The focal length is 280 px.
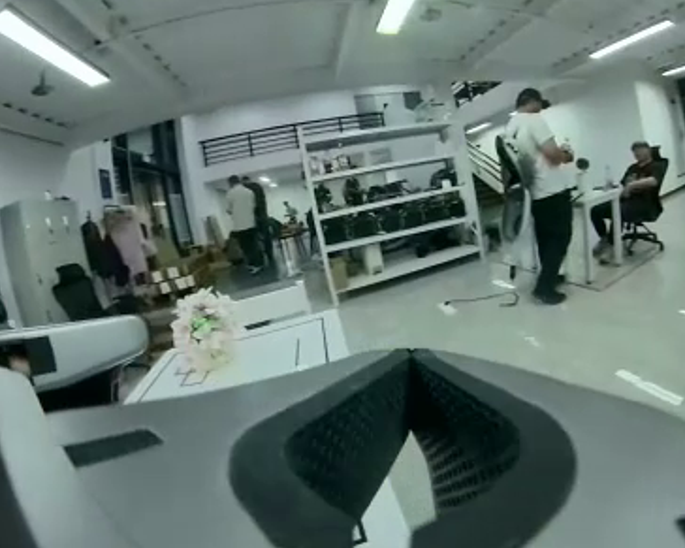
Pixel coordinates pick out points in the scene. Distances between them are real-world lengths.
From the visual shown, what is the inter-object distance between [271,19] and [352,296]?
296.0 cm

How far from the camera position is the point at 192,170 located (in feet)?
16.207

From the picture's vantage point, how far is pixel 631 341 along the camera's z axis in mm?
1178

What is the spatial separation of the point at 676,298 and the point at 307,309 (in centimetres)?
251.3

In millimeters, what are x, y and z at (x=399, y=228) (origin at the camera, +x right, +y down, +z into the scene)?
(672, -530, 3289)

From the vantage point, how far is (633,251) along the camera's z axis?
200.6 cm

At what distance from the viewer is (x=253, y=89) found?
10.096ft

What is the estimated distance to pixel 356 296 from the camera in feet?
10.934

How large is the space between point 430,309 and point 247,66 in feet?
10.896

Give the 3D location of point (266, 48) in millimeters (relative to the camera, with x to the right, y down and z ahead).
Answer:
(-933, -2263, 2422)

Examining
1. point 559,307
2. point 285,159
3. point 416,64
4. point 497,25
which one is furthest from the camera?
point 285,159

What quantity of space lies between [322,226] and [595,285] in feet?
9.216

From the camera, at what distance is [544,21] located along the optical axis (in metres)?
1.879

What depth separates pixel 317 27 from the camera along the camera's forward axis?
85.24 inches

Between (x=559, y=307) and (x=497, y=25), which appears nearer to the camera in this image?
(x=559, y=307)

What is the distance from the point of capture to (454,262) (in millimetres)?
3510

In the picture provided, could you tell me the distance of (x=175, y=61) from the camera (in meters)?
2.317

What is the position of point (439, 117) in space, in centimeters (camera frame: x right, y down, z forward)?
(115.1, -194.5, 301.7)

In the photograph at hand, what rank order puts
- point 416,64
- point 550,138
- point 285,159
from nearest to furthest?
point 550,138
point 416,64
point 285,159

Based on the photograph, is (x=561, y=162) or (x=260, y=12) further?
(x=260, y=12)

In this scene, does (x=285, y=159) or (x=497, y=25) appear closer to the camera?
(x=497, y=25)

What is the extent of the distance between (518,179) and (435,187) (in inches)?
64.76

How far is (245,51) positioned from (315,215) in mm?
1912
